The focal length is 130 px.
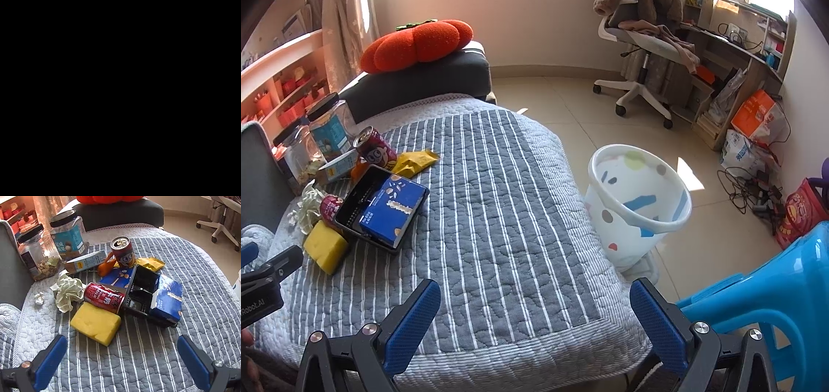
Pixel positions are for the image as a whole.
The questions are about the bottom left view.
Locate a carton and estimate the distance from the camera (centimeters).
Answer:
(84, 263), 34.2 centimeters

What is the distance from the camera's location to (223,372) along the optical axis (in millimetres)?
52

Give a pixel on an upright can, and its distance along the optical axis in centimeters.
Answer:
[122,252], 29.7 centimeters

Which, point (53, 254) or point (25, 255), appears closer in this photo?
point (25, 255)

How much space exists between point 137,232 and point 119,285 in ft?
1.046

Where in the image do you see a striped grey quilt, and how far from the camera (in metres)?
(149,357), 0.225 metres

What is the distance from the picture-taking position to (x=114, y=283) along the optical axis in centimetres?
31.3

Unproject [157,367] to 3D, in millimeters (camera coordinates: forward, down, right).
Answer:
(208, 135, 68)

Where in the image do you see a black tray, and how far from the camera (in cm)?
(138,303), 26.9 cm

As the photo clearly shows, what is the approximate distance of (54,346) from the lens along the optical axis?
8.9 centimetres

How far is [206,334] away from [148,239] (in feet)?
1.229

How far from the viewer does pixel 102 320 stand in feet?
0.802

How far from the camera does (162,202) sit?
1.286m

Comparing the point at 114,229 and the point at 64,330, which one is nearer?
the point at 64,330

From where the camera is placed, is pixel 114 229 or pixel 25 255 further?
pixel 114 229

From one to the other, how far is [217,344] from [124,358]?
20.9 centimetres

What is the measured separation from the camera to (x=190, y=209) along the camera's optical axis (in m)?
1.316

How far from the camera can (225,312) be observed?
0.260 m

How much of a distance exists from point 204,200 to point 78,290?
6.504ft

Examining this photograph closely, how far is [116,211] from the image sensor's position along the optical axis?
0.516m

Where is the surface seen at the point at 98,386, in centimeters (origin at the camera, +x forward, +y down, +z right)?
(19.3, 16.7, -4.1)

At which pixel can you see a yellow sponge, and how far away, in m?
(95, 323), 0.241 m

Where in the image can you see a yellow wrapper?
(151, 263)
